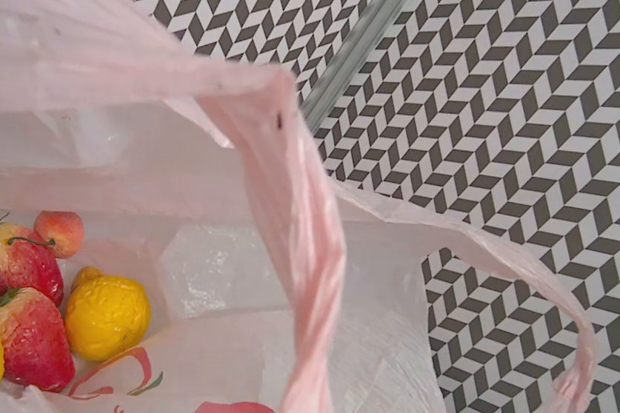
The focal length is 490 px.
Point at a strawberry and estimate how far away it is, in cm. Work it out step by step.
Position in the image: (27, 319)
Edge pixels: (14, 289), (49, 391)
Apparent size = √((49 − 14)² + (391 − 289)²) = 108 px
Actual size ≈ 7.0 cm
Distance = focal length × actual size ÷ apparent size = 490 × 7.0 ÷ 108 = 31.8 cm
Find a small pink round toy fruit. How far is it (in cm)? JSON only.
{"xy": [66, 245], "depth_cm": 36.9}
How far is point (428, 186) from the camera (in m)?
0.709
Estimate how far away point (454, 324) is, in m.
0.695
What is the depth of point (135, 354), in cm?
35.7
